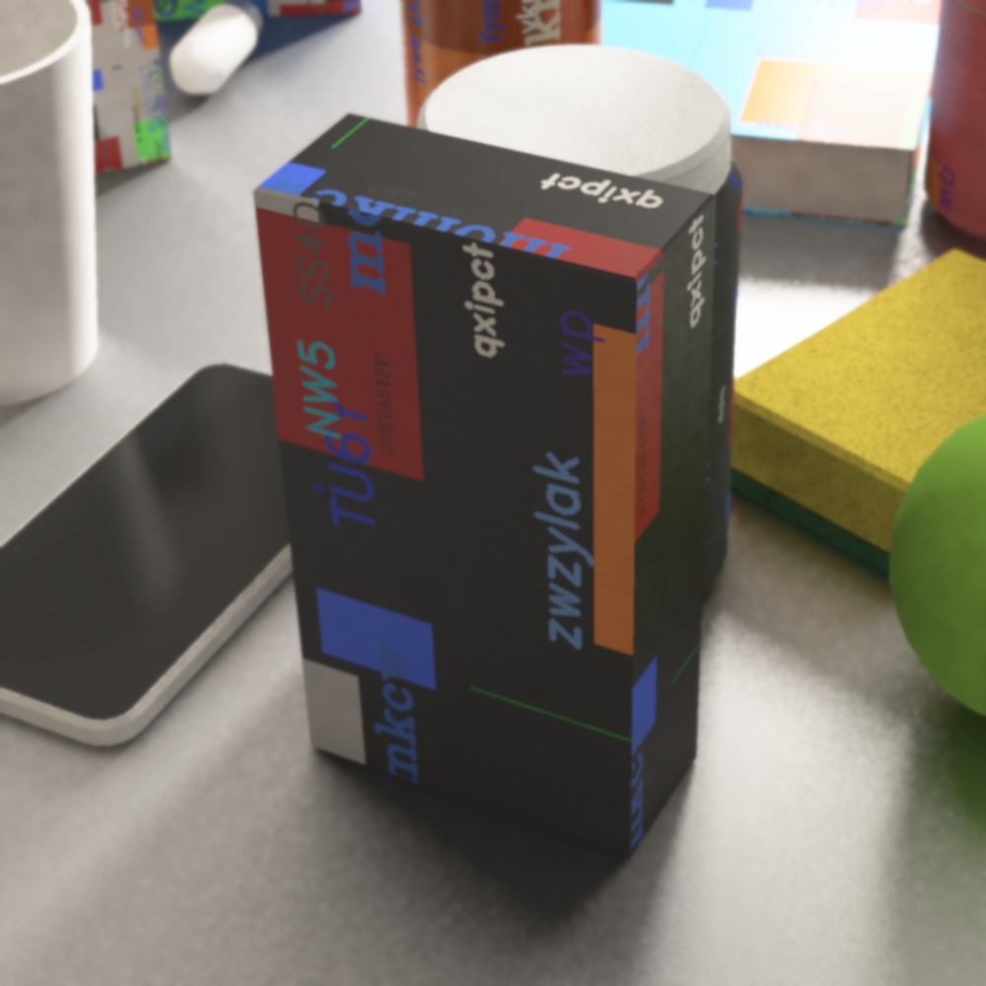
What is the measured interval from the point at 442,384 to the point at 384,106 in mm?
387

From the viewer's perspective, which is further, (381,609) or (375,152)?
(381,609)

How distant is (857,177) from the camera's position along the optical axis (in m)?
0.746

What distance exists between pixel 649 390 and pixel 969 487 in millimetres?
106

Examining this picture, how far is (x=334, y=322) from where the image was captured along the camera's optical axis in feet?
1.548

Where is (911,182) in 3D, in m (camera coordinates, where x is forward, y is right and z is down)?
(0.773, 0.144, -0.107)

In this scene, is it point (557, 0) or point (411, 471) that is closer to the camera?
point (411, 471)

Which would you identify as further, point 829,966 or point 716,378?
point 716,378

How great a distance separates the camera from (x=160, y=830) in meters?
0.533

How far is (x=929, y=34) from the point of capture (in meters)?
0.802

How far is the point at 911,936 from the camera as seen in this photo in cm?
49.9

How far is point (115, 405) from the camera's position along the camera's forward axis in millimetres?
679

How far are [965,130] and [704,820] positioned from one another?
29.0cm

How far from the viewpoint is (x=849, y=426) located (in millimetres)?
604

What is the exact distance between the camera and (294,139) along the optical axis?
81.5 centimetres

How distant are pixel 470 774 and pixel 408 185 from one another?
0.485ft

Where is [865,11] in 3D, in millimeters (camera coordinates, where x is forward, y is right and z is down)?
(819, 136, -175)
